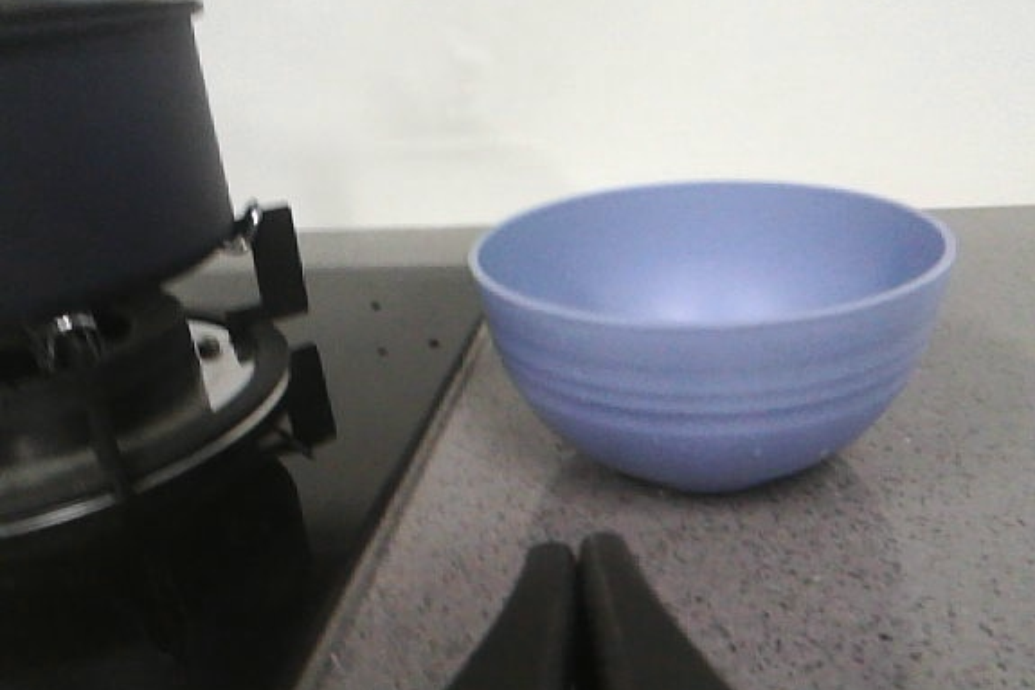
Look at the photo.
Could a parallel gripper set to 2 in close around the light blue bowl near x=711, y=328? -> nope
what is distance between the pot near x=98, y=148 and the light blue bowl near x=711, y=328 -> 7.6 in
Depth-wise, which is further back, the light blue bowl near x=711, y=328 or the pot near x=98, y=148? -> the pot
